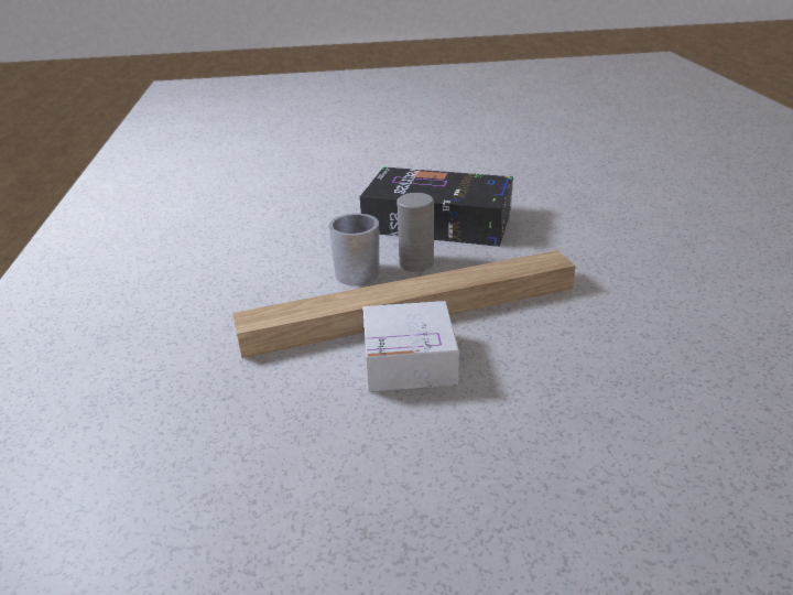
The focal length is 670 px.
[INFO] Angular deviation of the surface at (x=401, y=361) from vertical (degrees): 0°
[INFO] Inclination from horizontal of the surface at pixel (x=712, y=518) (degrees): 0°
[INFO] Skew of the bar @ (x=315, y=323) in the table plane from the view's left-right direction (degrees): 18°
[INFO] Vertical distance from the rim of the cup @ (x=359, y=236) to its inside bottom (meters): 0.046 m
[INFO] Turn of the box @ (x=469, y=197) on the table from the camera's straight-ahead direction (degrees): 73°
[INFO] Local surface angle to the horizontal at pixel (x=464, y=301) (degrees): 90°
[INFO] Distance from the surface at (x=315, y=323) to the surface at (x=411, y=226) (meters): 0.140 m
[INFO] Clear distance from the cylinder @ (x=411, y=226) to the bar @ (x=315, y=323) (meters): 0.047 m
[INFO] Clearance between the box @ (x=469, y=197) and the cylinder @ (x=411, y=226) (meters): 0.035 m
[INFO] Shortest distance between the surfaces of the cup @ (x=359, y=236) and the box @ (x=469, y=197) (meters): 0.063 m
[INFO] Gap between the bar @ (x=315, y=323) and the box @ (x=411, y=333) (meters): 0.009 m
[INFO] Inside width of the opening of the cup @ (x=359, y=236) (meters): 0.039 m
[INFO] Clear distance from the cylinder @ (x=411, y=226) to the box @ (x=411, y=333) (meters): 0.104 m
